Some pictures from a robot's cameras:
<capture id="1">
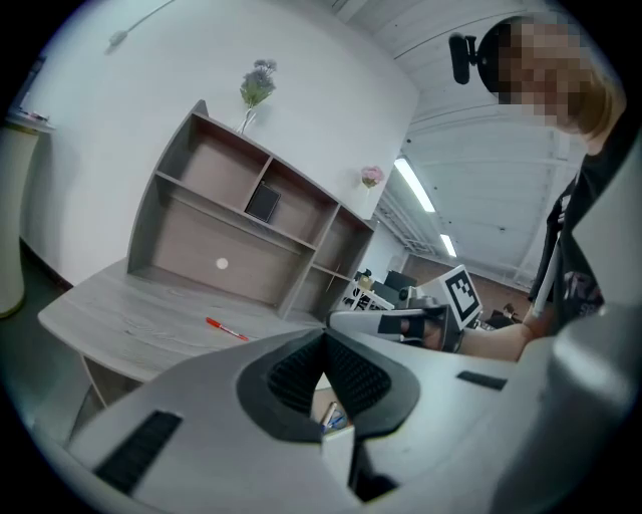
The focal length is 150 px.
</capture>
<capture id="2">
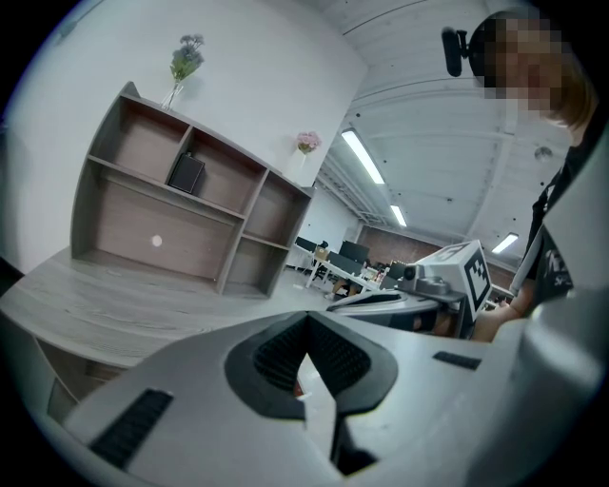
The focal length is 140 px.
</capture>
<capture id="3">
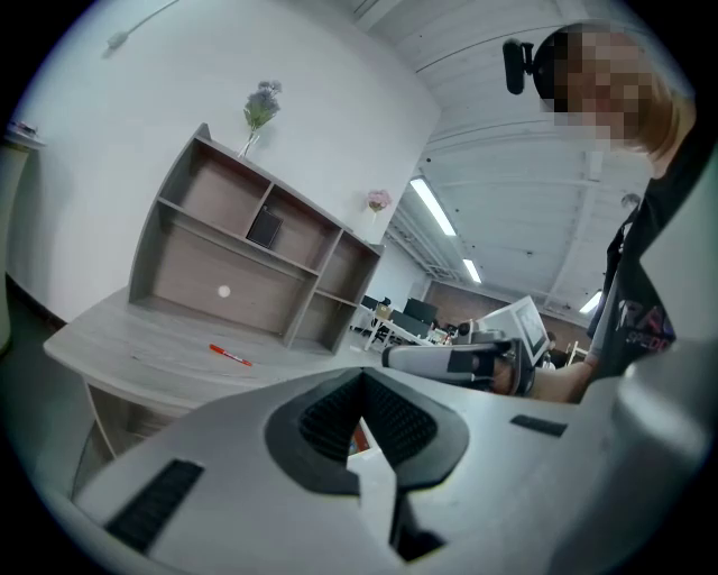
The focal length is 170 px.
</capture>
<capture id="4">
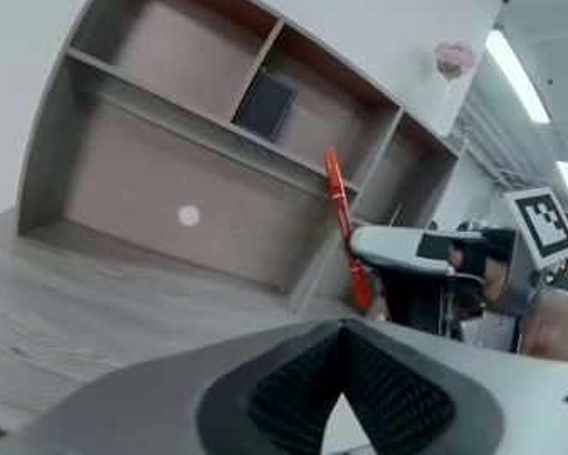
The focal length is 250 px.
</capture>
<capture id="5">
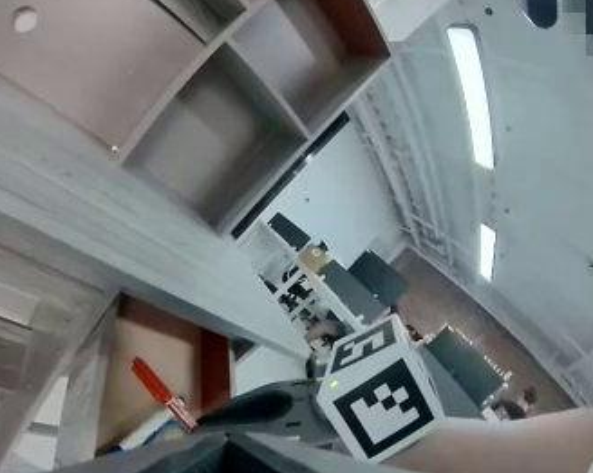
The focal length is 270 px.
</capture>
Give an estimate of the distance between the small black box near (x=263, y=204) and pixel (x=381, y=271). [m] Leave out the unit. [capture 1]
5.600
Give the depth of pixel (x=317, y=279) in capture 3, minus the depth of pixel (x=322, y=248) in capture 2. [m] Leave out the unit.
-2.774
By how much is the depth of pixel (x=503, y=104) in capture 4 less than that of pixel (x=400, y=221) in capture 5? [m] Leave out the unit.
3.831
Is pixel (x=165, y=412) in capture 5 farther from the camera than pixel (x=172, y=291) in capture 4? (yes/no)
No
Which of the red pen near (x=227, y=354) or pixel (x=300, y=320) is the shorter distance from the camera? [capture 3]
red pen near (x=227, y=354)
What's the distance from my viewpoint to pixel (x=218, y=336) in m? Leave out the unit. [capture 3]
0.427
